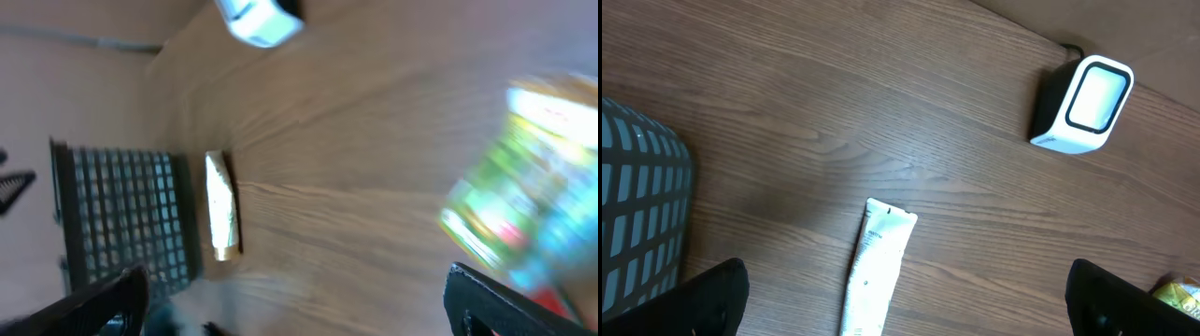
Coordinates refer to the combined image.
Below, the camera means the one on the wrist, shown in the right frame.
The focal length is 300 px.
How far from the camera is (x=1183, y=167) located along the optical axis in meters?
0.528

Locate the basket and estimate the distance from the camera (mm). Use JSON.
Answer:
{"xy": [639, 224], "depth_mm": 239}

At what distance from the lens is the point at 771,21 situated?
1.228 feet

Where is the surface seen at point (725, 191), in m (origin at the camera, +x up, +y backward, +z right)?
(-0.027, -0.363, -0.213)

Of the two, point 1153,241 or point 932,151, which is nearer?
point 932,151

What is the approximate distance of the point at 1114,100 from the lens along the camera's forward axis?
39.6 cm

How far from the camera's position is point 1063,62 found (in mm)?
470

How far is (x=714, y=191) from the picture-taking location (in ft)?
1.180

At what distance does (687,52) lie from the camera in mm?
353

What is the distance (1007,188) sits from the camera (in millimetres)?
449

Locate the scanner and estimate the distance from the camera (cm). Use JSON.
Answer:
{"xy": [1083, 105], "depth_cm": 39.3}

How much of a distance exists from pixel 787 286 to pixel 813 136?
19.4 cm

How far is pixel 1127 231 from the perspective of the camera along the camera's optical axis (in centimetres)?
50.1

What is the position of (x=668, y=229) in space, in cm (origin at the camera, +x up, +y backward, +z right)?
(-5.9, -29.7, -23.2)

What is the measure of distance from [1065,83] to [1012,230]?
8.53 inches

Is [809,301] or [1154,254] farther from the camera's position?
[1154,254]

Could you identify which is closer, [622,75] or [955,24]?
[622,75]

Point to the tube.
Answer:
(877, 270)

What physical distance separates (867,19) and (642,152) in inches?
11.60

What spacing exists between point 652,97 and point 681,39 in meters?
0.075
